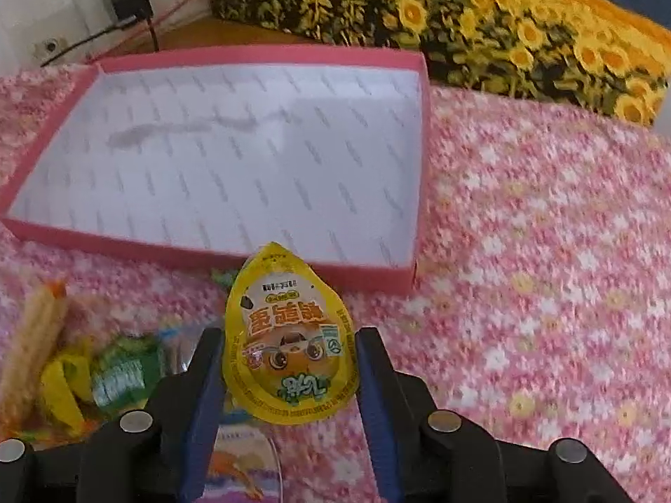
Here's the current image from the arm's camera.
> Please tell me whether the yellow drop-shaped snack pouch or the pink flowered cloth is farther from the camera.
the pink flowered cloth
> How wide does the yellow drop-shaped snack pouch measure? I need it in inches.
1.3 inches
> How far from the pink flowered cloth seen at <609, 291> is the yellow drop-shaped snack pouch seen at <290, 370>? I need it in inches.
7.9 inches
